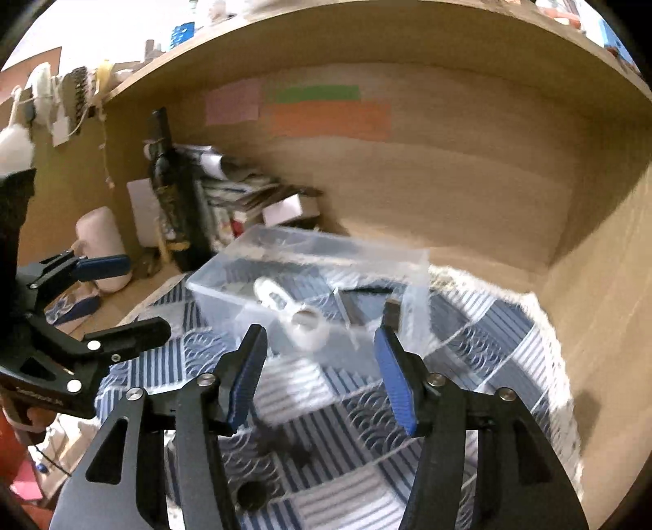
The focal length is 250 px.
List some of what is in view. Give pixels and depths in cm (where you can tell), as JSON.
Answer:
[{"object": "white jug", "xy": [102, 241]}, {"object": "clear plastic bin", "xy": [228, 294]}, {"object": "dark wine bottle", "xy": [175, 204], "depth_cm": 33.5}, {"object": "dark lighter", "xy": [391, 312], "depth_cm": 30.7}, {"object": "blue-and-white patterned cloth", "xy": [489, 351], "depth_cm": 24.6}]

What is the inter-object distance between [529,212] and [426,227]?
7.06 inches

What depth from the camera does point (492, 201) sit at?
0.305 meters

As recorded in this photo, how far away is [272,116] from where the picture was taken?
15.01 inches

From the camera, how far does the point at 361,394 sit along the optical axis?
224 millimetres

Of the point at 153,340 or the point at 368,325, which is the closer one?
the point at 153,340

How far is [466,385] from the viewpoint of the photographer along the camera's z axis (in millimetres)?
218

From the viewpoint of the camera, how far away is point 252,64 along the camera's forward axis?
11.97 inches

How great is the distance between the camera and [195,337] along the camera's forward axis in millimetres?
279

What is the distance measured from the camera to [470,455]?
0.148 m

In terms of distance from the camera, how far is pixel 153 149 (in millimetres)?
361

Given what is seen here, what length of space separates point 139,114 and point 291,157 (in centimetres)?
34.3

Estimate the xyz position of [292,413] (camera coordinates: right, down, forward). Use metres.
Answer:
(-0.026, 0.134, 0.208)

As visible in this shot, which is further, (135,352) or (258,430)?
(258,430)

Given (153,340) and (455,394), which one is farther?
(153,340)

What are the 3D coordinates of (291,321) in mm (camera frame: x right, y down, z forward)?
(-26, 46, 224)

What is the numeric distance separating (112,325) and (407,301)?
1.485 ft

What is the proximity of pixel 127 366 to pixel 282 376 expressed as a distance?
0.654 ft
